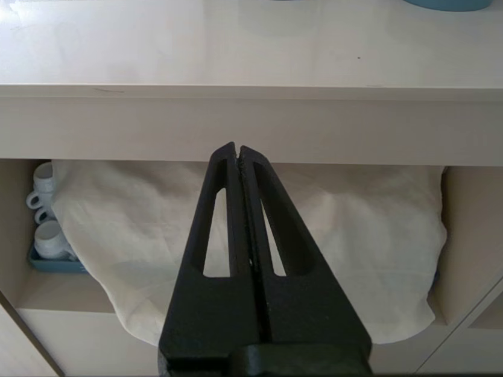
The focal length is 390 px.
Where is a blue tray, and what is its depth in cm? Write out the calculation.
Pixel: (46, 265)
Edge pixels: (28, 254), (81, 273)
Size in the image = sqrt((81 - 28)^2 + (273 - 254)^2) = 56 px
True size: about 11.2 cm
Depth = focal length * true size / size in the image = 390 * 11.2 / 56 = 78.0 cm
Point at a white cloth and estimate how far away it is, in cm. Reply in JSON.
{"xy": [123, 201], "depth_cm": 70.9}
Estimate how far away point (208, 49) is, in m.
0.435
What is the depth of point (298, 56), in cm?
41.4
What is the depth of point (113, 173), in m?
0.720
